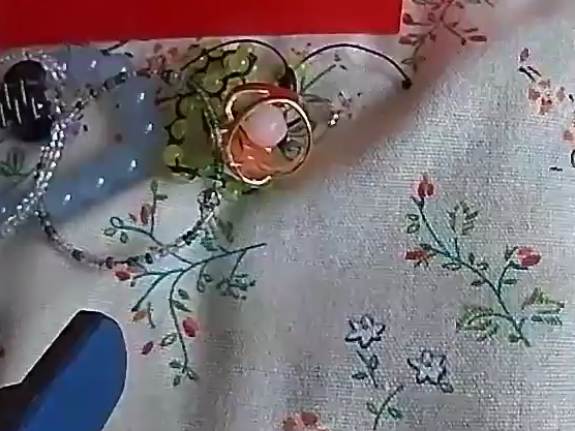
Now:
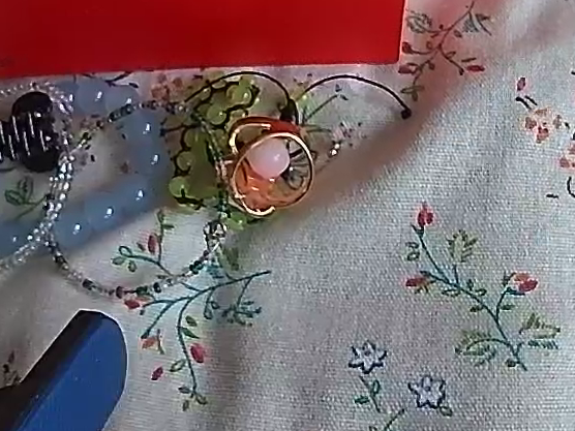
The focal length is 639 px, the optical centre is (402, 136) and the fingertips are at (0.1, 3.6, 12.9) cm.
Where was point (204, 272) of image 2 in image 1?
[197, 243]
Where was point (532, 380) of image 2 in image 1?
[535, 357]
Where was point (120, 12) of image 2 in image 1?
out of view
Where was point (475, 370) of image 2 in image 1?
[476, 345]
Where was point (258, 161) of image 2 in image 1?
[254, 129]
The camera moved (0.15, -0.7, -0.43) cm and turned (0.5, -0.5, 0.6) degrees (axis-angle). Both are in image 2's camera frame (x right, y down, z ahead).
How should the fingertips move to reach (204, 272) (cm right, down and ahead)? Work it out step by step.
In image 1: (197, 243)
Lens distortion: too large to triangulate
Depth: about 17.0 cm
Right of the camera: about -5.5 cm
Down from the camera: about 3.8 cm
Offset = (right, down, depth) - fingertips = (-5.5, 3.8, 17.0) - (0.1, 3.6, 12.9) = (-5.6, 0.2, 4.1) cm
Would closing now pinch that exact spot? no
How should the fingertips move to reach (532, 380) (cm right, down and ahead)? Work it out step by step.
In image 1: (535, 357)
Lens distortion: too large to triangulate
Depth: about 15.6 cm
Right of the camera: about 3.4 cm
Down from the camera: about 6.4 cm
Offset = (right, down, depth) - fingertips = (3.4, 6.4, 15.6) - (0.1, 3.6, 12.9) = (3.3, 2.8, 2.7) cm
Would closing now pinch that exact spot? no
